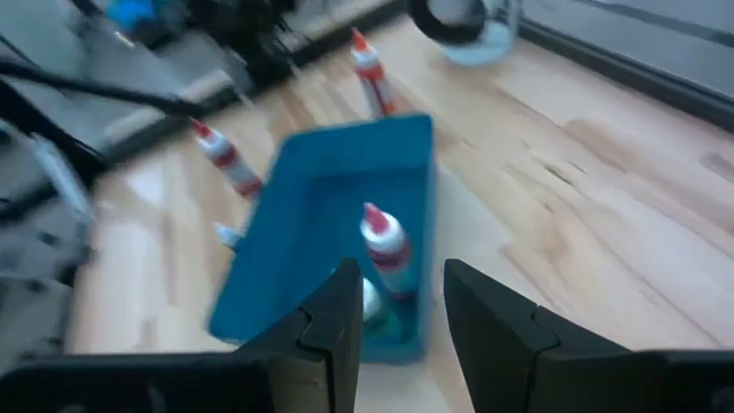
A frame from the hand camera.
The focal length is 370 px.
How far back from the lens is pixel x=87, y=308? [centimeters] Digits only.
47.3
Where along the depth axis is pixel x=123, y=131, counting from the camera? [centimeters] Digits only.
74.0
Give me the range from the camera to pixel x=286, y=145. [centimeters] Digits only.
45.2
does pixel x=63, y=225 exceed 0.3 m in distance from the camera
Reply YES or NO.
YES.
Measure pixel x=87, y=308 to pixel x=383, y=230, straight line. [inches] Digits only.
17.2
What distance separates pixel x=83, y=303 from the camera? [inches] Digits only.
19.0
